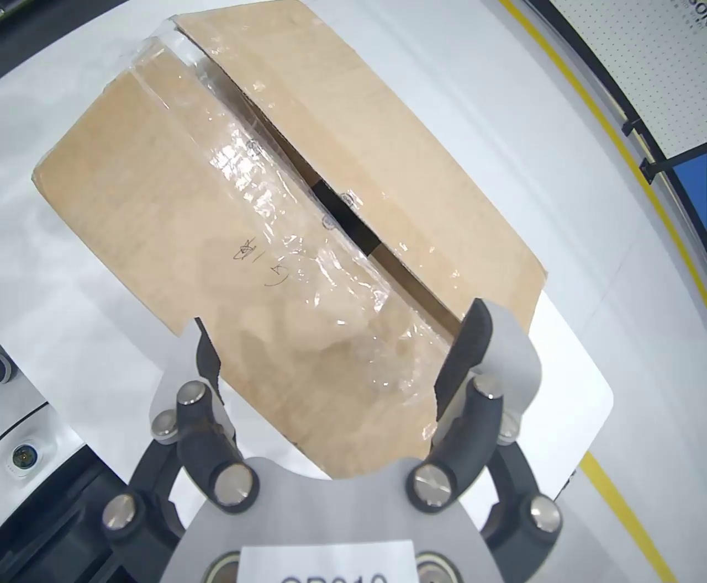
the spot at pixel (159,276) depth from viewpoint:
6.2 inches
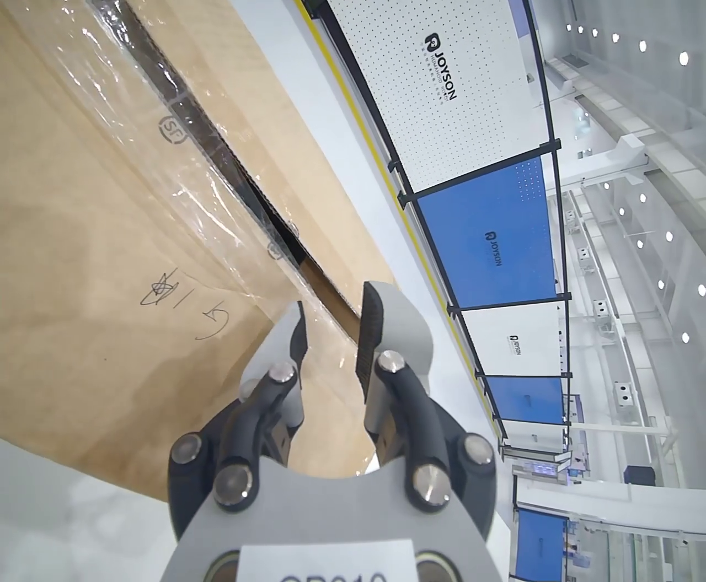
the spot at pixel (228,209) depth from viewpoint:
4.9 inches
